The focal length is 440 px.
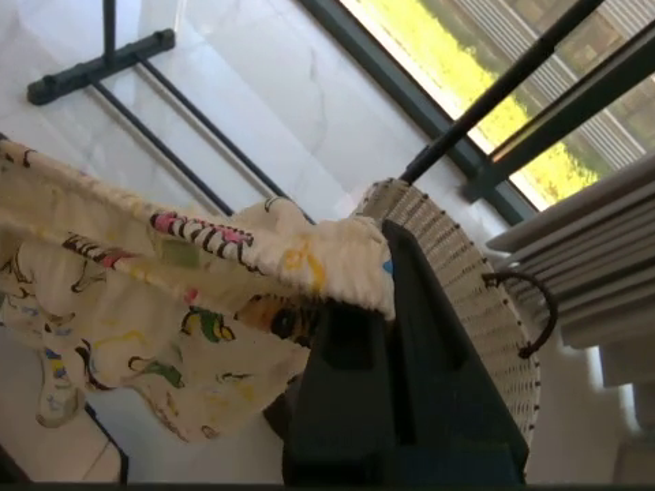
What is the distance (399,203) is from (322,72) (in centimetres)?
72.1

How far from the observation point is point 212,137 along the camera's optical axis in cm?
111.1

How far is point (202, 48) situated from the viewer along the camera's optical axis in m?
1.198

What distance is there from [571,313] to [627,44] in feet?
2.326

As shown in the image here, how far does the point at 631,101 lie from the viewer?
3.363 feet

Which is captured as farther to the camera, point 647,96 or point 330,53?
point 330,53

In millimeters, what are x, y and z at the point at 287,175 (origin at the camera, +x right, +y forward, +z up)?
(-103, 1155, 185)

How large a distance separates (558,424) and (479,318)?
2.237ft

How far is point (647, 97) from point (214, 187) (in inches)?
41.14

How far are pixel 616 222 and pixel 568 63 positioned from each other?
1.364 feet

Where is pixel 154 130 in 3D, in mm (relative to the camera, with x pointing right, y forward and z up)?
(-412, 1061, 277)

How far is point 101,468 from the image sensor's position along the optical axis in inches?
22.54

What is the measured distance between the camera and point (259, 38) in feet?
4.227

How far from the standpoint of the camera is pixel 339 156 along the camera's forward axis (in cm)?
124.4

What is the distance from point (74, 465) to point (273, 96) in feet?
3.230

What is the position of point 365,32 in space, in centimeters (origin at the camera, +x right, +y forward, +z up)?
(11.9, 136.4, 66.7)

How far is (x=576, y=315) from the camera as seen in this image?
4.042 ft

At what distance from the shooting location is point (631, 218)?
1.021 m

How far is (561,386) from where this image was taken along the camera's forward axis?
1.286 metres

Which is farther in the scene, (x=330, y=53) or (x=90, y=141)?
(x=330, y=53)

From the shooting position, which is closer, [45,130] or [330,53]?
[45,130]
